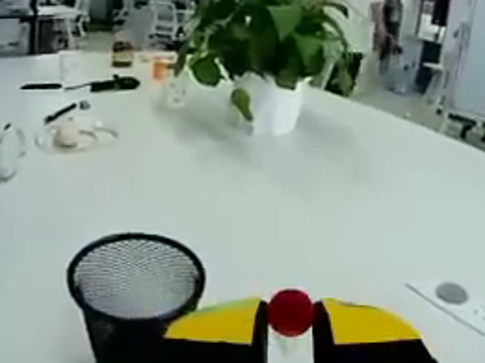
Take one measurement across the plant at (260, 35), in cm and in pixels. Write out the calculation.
True size ≈ 31.5 cm
Endpoints: (189, 34), (345, 37)
Size in the image = √((345 - 189)² + (37 - 34)²) = 156 px
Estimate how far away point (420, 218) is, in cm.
54.9
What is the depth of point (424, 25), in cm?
512.1
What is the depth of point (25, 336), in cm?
24.3
